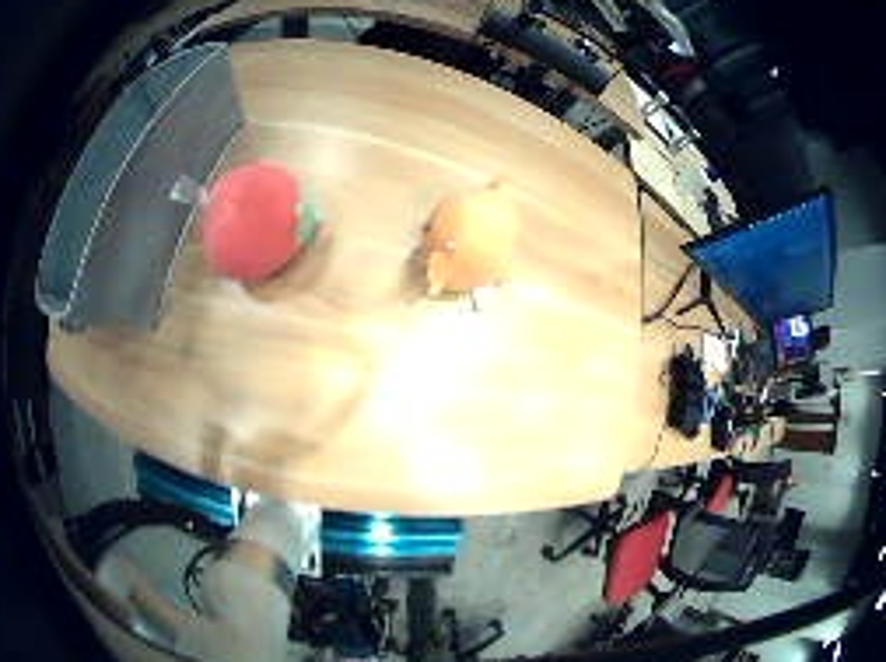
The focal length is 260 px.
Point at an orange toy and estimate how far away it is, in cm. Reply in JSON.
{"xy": [474, 229], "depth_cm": 22.9}
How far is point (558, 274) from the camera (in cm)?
40.9
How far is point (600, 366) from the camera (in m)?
0.425
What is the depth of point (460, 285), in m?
0.277
